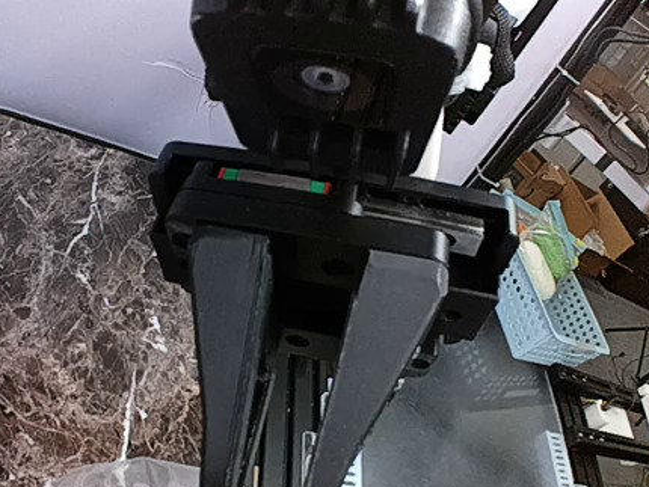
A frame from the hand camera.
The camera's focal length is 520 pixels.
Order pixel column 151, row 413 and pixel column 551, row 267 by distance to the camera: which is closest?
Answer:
pixel column 151, row 413
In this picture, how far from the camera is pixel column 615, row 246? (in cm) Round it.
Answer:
311
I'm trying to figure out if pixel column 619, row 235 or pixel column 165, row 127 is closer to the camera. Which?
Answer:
pixel column 165, row 127
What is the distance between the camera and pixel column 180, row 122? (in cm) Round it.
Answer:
71
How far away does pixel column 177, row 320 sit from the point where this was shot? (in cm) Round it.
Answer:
52
